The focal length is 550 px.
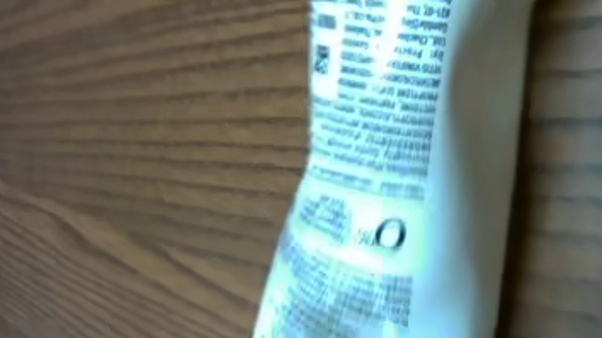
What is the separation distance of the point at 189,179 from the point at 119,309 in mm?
73

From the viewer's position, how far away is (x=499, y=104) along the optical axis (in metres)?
0.106

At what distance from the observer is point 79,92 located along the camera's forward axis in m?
0.234

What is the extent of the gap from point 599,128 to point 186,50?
0.131 meters

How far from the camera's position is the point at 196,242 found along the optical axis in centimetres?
19.2

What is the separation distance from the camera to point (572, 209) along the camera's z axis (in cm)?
10.8

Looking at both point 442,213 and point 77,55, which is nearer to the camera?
point 442,213

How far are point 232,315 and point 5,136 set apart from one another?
6.43 inches

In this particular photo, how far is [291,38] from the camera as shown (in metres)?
0.157

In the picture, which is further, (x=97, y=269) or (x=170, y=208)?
(x=97, y=269)

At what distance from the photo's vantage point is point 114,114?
21.8 cm

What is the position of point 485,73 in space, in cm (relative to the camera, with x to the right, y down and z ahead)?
(3.5, -1.8, 10.2)

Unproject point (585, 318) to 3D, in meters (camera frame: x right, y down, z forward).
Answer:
(0.060, 0.031, 0.108)

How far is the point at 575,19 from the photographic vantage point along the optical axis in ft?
0.348

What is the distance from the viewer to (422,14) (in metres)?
0.099

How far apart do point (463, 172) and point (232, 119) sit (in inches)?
3.58

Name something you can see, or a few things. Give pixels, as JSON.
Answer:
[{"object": "tube", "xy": [408, 182]}]

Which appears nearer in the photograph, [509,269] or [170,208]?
[509,269]
